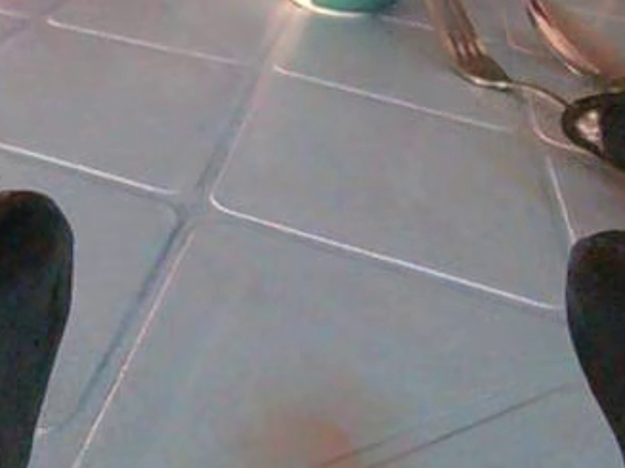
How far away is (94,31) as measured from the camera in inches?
12.94

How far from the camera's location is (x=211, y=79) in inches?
11.78

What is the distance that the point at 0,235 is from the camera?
8.3cm

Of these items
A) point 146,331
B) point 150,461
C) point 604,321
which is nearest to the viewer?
point 604,321

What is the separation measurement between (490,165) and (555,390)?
4.27 inches

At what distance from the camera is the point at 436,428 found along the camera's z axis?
16.2 centimetres

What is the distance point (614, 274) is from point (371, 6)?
0.327 meters

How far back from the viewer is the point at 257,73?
31.1 centimetres

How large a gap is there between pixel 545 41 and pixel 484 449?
27.1cm

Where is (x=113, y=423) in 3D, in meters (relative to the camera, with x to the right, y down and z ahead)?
(-0.039, 0.037, 0.150)

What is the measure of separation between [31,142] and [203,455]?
134mm

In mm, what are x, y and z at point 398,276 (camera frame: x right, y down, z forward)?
(23, 11, 206)

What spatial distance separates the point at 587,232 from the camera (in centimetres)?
23.9

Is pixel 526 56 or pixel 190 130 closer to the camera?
pixel 190 130

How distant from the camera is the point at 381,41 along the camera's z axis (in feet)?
1.204

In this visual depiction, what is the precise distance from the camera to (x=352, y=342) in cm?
18.1

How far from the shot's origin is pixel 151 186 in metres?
0.226

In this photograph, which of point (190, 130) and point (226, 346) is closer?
point (226, 346)

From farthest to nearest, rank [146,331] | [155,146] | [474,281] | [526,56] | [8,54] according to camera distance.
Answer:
[526,56] → [8,54] → [155,146] → [474,281] → [146,331]

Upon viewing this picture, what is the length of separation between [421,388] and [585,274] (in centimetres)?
7.9

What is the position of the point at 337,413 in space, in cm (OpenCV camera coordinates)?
(0.5, 3.7, 16.2)

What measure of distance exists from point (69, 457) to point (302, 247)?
0.090m
